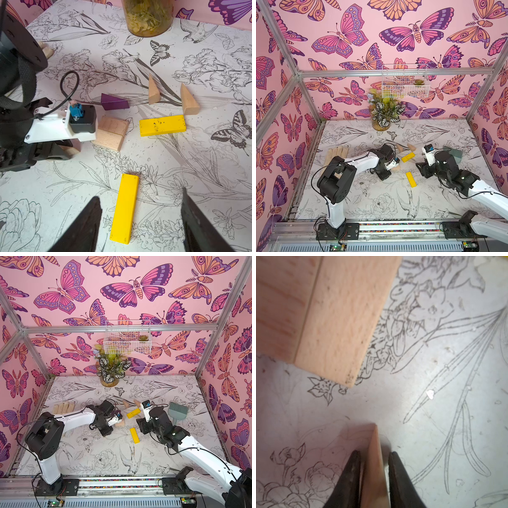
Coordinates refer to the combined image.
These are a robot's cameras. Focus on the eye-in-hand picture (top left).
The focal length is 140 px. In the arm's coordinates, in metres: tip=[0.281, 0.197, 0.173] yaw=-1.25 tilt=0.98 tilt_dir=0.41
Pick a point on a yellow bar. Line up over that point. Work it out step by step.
Yellow bar: pixel (162, 125)
Going straight down, the gripper lands at: (153, 207)
Offset right in the picture ≈ 0.023 m
Offset up in the picture ≈ 0.133 m
Picture right, in the arm's axes = (cos(yaw), sin(yaw)) = (cos(-1.25), sin(-1.25)) = (0.315, -0.949)
Picture up, in the arm's axes = (-sin(yaw), cos(yaw)) = (0.949, 0.315)
Move = offset right * picture right + offset up * picture up = 0.023 * (0.315, -0.949) + 0.133 * (0.949, 0.315) = (0.133, 0.020) m
Target = tip + move = (0.281, 0.197) + (0.133, 0.020) = (0.414, 0.217) m
Length of the move = sqrt(0.133^2 + 0.020^2) = 0.134 m
Already lined up (within 0.02 m)? 0.134 >= 0.02, so no
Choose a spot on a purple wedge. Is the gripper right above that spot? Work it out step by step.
Purple wedge: pixel (113, 102)
Going straight down, the gripper lands at: (153, 207)
Offset right in the picture ≈ -0.077 m
Offset up in the picture ≈ 0.181 m
Picture right, in the arm's axes = (cos(yaw), sin(yaw)) = (cos(-1.25), sin(-1.25)) = (0.315, -0.949)
Picture up, in the arm's axes = (-sin(yaw), cos(yaw)) = (0.949, 0.315)
Move = offset right * picture right + offset up * picture up = -0.077 * (0.315, -0.949) + 0.181 * (0.949, 0.315) = (0.148, 0.130) m
Target = tip + move = (0.281, 0.197) + (0.148, 0.130) = (0.429, 0.327) m
Length of the move = sqrt(0.148^2 + 0.130^2) = 0.197 m
Lined up (within 0.02 m)? 0.197 >= 0.02, so no
